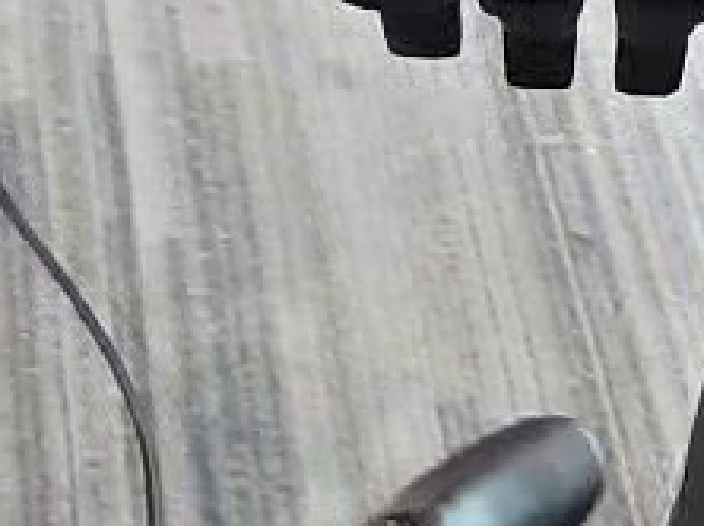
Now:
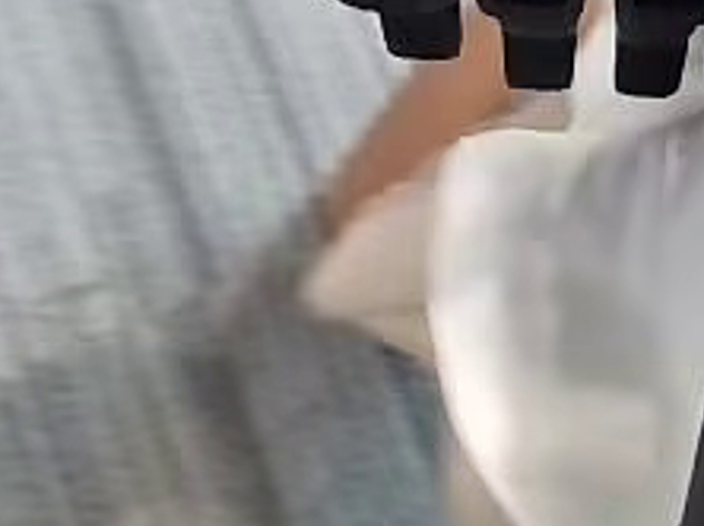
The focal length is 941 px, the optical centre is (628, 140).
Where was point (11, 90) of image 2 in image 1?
[694, 233]
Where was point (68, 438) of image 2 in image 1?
out of view
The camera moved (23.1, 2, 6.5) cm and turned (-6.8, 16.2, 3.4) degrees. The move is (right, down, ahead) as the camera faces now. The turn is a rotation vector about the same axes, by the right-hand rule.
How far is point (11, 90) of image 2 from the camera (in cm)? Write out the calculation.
In image 1: (694, 233)
Lens distortion: small
Corrected for the turn = (694, 233) rotated by (6.8, -16.2, -3.4) degrees = (427, 125)
Shift in x = 427 - 11 = 416 px
Pixels from centre = 427 - 628 = -201 px
Depth = (focal length * move right - pixels from centre * move ahead) / shift = (941 * 23.1 - (-201) * 6.5) / 416 = (21737.1 - (-1306.5)) / 416 = 23043.6 / 416 = 55.4 cm
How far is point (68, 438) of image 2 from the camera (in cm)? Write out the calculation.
In image 1: out of view, so can't triangulate
Depth by eye ~ 52.3 cm
